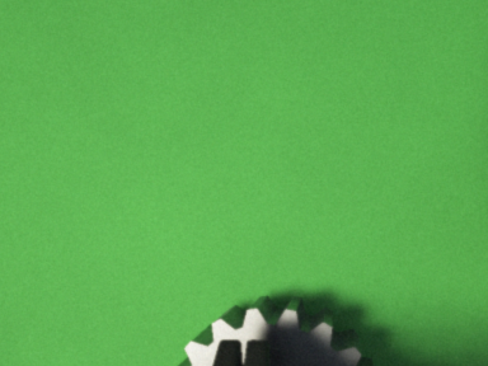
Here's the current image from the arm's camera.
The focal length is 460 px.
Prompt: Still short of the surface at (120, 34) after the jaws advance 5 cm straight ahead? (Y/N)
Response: Y

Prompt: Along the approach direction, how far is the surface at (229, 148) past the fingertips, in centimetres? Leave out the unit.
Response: 5.0

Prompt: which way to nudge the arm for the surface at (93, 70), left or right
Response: left

